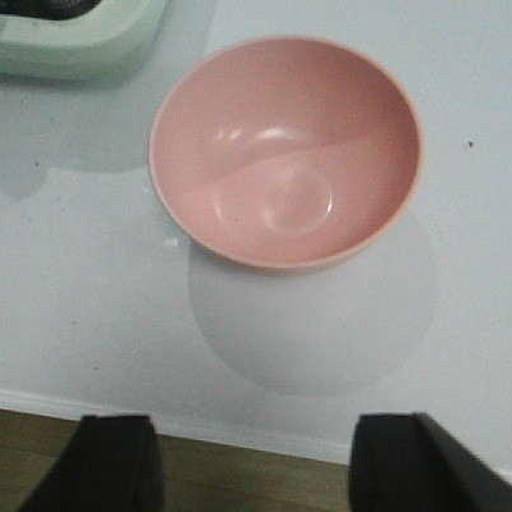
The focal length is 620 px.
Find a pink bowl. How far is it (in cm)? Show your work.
Pixel: (286, 147)
Endpoints: (205, 60), (364, 242)
Apparent size = √((364 - 205)² + (242 - 60)²) = 242 px
True size ≈ 12.9 cm
Distance from the camera = focal length · true size / apparent size = 620 · 12.9 / 242 = 33.0 cm
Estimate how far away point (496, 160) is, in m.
0.36
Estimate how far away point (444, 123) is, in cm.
37.5
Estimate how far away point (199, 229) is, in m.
0.33
